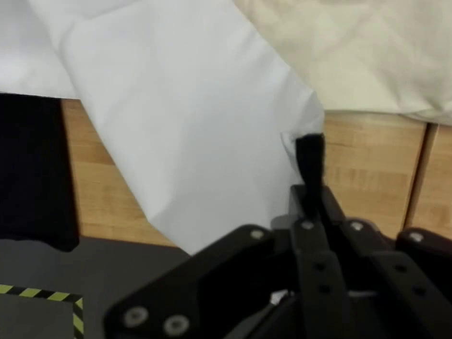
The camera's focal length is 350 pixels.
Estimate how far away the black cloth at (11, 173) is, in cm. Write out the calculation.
Real size ≈ 18.0 cm
Endpoints: (11, 94), (11, 239)
Apparent size = 239 − 94 = 145 px
Distance from the camera = focal length × real size / apparent size = 350 × 18.0 / 145 = 43.4 cm
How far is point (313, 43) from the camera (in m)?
0.36
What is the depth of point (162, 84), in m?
0.19
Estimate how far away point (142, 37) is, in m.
0.19
